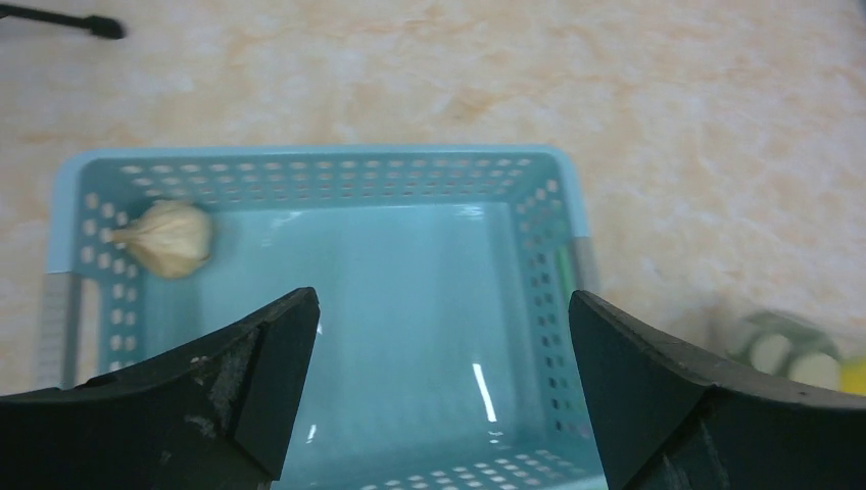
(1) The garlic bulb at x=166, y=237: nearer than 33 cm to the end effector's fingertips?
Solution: yes
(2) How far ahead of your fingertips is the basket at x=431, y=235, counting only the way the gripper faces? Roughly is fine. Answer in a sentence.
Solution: Only counting the approach direction, the basket at x=431, y=235 is forward of the fingertip plane by 15 cm.
